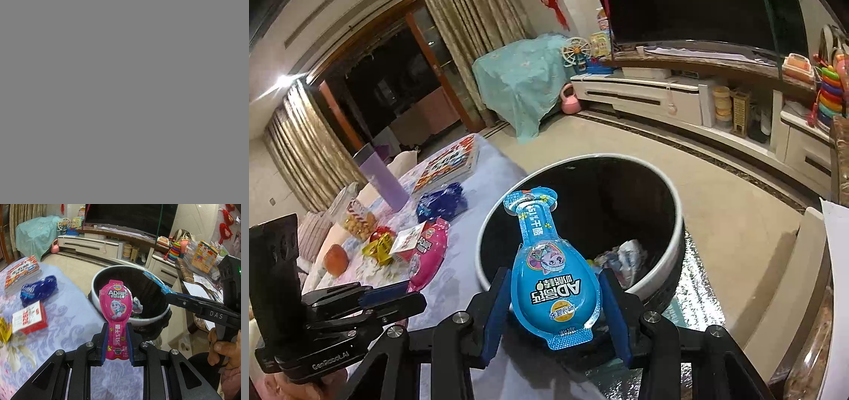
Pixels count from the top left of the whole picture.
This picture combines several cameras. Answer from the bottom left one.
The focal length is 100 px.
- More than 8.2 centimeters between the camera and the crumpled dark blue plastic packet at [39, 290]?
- yes
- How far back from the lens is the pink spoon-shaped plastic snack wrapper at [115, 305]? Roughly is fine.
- 12 centimeters
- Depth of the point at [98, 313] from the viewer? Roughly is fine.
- 20 centimeters
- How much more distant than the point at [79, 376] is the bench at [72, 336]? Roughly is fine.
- 12 centimeters
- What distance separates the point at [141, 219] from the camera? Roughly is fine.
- 86 centimeters
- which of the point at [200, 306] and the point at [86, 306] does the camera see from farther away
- the point at [86, 306]
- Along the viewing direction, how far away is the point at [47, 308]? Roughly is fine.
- 18 centimeters
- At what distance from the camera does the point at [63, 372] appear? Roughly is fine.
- 5 centimeters
